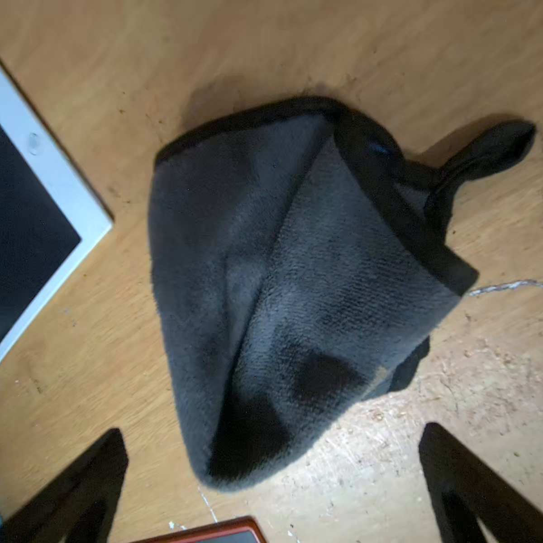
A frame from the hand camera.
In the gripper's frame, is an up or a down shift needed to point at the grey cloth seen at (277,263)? Up.
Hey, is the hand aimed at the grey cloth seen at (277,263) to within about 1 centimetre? No.
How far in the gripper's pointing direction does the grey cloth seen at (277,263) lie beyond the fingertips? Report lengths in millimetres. 67 millimetres.
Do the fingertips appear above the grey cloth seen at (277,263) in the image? No.
